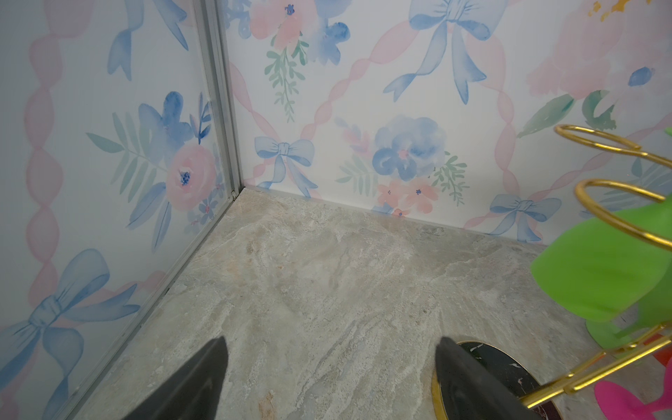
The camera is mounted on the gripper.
The range from the camera to point 319,60 is 17.2 inches.
Out of point 504,49 and point 156,32, the one further from the camera is point 504,49.
The distance between the lens and point 592,42 is 14.6 inches.
In the comparison between point 231,198 and point 478,323, the closer to the camera is point 478,323.
The distance between the lens and point 285,316 is 14.2 inches.
